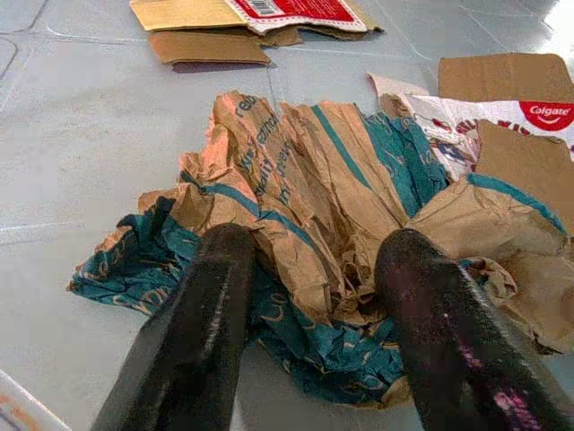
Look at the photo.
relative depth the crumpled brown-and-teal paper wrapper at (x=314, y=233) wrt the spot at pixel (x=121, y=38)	-6.9 centimetres
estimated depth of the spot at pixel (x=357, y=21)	23.4 centimetres
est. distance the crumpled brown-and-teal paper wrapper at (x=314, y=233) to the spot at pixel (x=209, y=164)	4.5 centimetres
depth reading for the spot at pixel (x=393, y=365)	9.1 centimetres
